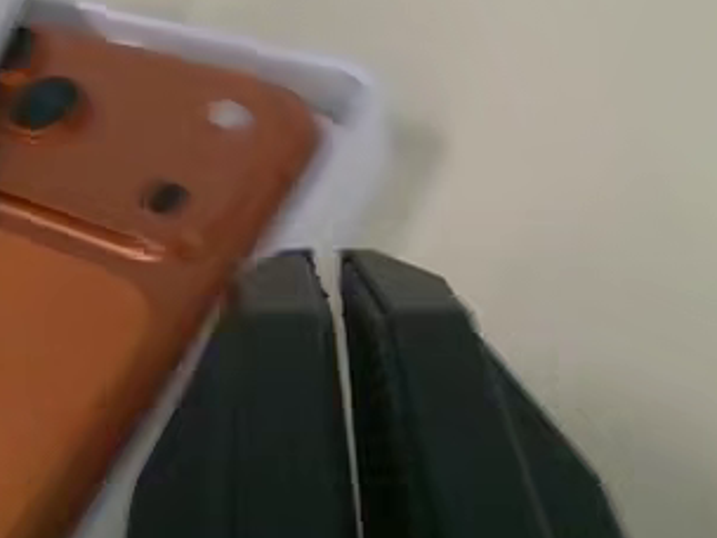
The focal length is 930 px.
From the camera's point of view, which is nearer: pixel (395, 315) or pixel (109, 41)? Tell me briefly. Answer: Pixel (395, 315) is closest.
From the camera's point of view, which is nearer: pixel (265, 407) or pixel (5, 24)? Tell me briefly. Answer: Pixel (265, 407) is closest.
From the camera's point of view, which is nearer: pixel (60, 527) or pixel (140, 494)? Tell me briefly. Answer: Pixel (140, 494) is closest.
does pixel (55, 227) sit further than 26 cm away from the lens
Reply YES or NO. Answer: NO
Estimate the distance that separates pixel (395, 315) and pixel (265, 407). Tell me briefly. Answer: Around 1.6 cm, point to point.
